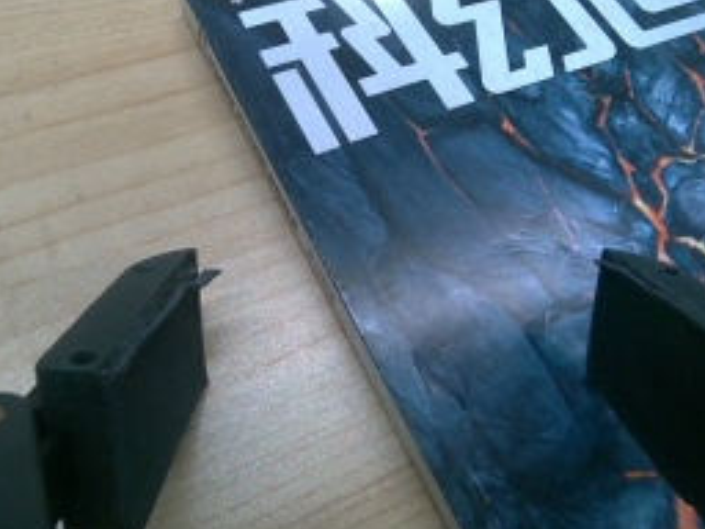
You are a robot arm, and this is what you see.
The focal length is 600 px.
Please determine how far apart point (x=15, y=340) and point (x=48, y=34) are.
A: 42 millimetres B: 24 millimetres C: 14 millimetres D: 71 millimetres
D

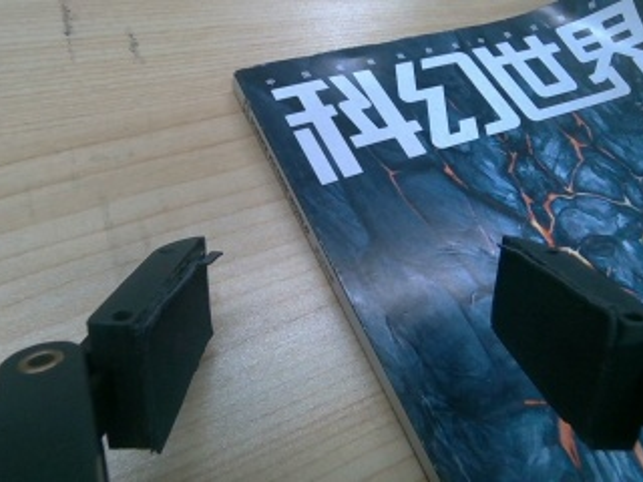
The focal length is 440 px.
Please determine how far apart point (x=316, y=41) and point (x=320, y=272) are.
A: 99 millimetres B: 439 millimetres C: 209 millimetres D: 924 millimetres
A

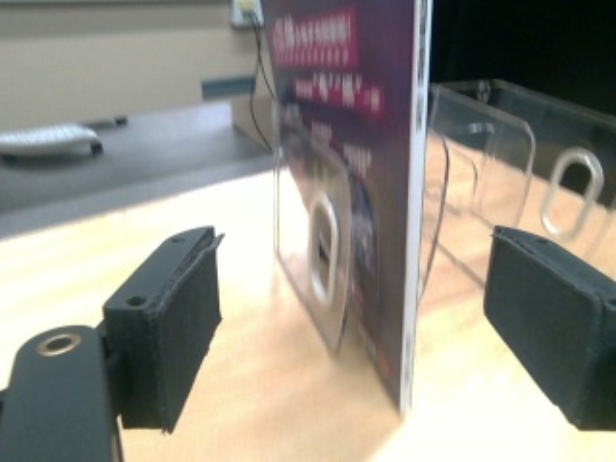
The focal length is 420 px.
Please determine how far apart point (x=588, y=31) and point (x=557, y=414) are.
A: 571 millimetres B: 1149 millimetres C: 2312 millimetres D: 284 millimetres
B

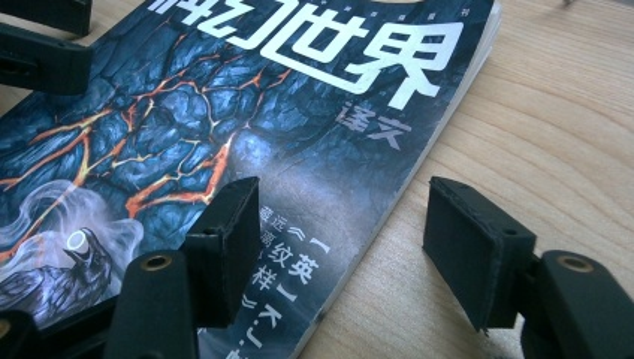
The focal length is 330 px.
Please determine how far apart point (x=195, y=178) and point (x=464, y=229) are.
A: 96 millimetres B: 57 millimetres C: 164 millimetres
A

